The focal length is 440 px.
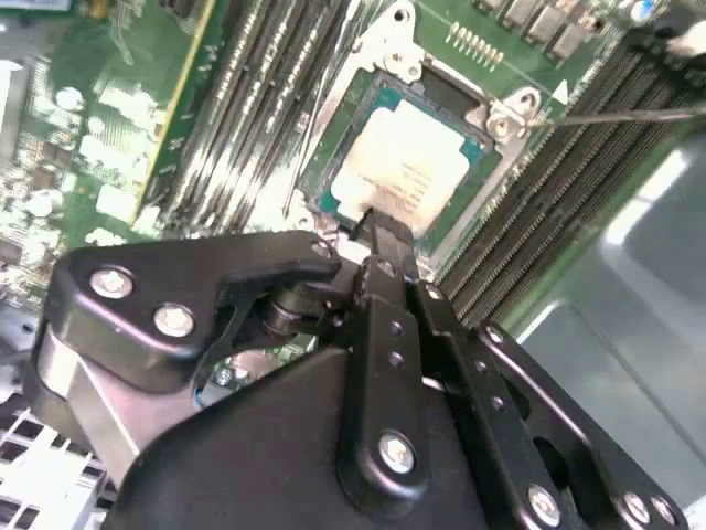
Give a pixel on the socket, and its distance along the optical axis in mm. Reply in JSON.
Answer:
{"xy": [441, 86], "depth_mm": 160}

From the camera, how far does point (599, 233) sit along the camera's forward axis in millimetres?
191

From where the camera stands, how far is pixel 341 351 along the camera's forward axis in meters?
0.09

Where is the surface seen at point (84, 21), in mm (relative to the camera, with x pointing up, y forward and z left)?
(84, 151, 93)

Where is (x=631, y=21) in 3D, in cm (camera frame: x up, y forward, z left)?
(8.3, 14.9, -9.7)

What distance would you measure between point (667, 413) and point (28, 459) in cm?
27.8

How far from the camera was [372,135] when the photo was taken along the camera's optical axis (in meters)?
0.16

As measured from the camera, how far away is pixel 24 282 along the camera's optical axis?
200 mm

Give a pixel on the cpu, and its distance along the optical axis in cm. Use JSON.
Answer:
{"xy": [403, 166], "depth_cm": 16.8}

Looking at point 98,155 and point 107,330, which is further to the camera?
point 98,155

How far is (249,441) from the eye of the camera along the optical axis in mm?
63

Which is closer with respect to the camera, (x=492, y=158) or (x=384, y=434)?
(x=384, y=434)

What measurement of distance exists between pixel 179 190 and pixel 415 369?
0.13m

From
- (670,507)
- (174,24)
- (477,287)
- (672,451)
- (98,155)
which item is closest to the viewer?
(670,507)

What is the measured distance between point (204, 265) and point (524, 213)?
0.14 metres

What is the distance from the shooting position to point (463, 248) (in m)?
0.19

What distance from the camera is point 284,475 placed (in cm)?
6.1

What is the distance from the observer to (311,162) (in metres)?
0.17

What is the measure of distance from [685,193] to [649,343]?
63 mm
